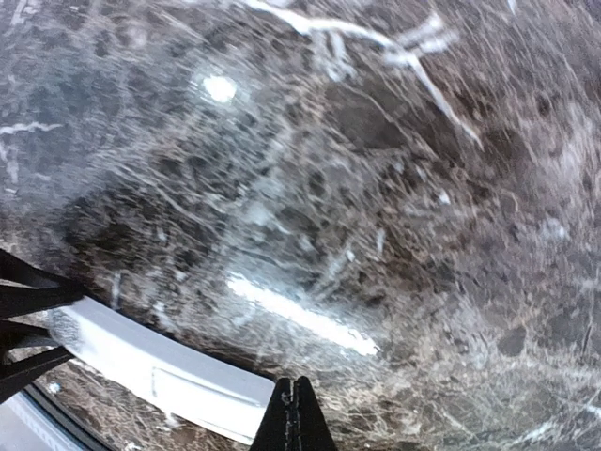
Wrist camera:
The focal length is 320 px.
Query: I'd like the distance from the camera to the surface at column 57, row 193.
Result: It's about 0.163 m away.
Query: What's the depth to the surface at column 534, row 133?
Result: Looks like 0.104 m.
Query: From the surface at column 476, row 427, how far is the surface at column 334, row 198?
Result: It comes to 0.147 m.
